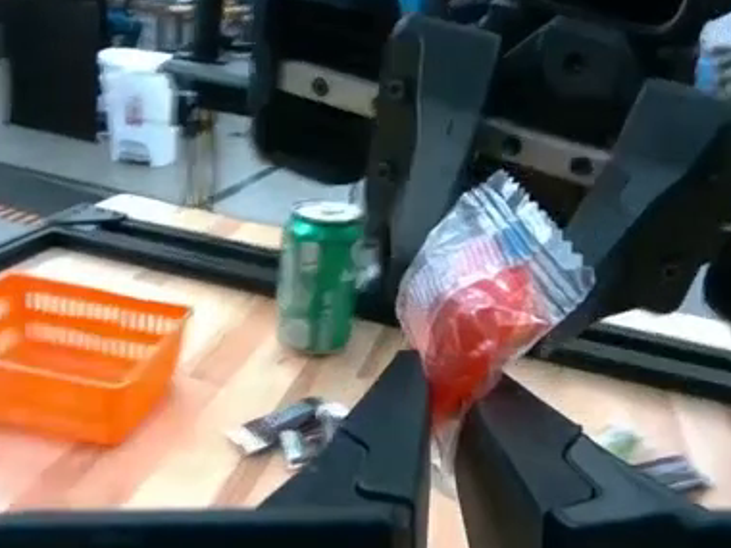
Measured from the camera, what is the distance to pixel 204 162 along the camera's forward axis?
1126 mm

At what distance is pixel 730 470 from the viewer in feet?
1.491

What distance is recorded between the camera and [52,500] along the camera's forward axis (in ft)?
1.176

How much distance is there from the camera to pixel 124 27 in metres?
4.102

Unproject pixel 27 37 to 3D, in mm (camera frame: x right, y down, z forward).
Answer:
(-2017, -1417, 3754)

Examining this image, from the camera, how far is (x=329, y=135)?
7.84 inches

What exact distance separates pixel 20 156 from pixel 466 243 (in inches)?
162.90

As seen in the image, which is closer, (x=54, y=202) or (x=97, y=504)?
(x=97, y=504)

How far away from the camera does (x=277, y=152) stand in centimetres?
20.5

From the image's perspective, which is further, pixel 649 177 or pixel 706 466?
pixel 706 466

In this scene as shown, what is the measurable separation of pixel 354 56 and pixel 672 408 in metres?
0.465

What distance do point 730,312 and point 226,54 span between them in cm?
98.1

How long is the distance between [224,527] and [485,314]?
0.059m

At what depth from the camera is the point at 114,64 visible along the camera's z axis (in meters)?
3.539

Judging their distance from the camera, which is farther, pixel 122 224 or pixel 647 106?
pixel 122 224

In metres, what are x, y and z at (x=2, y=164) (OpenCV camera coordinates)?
(-2.047, -0.621, 3.560)

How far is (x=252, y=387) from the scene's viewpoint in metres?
0.479
